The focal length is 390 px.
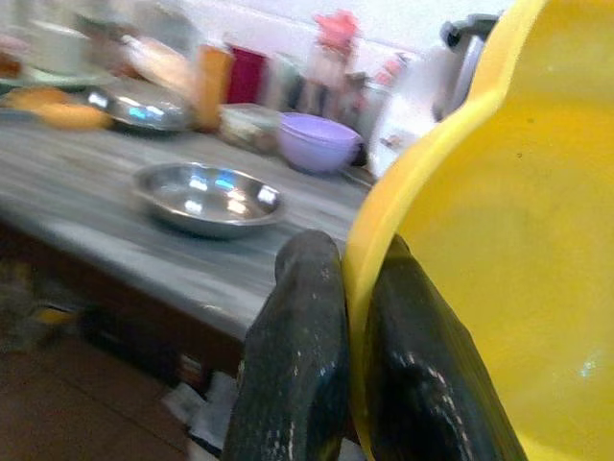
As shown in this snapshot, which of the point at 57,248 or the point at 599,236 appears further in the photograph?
the point at 57,248

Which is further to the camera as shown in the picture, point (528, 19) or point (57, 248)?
point (57, 248)

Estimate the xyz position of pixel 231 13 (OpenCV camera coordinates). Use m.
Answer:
(-0.186, -0.508, 0.941)

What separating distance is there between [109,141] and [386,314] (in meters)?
0.586

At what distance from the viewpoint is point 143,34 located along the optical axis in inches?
38.30

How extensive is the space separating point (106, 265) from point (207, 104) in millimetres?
482

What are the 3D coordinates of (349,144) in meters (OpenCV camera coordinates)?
(0.068, -0.131, 0.644)

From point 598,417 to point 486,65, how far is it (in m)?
0.129

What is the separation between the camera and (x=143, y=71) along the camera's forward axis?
28.07 inches

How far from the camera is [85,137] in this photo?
540 mm

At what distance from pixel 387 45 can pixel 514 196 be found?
82.6cm

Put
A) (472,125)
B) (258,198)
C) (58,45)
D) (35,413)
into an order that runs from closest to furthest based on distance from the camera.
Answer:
(472,125)
(258,198)
(58,45)
(35,413)

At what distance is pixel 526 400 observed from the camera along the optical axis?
0.135 meters

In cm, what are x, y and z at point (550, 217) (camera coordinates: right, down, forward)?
(8.1, -0.2, 13.0)

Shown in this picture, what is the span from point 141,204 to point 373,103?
22.34 inches

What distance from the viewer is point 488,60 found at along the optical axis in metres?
0.076

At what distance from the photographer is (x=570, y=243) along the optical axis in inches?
5.21

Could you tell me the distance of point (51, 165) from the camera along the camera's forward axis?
0.428 metres

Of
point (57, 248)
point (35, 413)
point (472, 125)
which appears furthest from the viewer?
point (35, 413)

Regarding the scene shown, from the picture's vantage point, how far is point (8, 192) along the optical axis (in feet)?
1.164

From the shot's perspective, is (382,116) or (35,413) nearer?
(382,116)

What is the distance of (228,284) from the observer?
0.315m

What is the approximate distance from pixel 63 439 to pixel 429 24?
1.191m
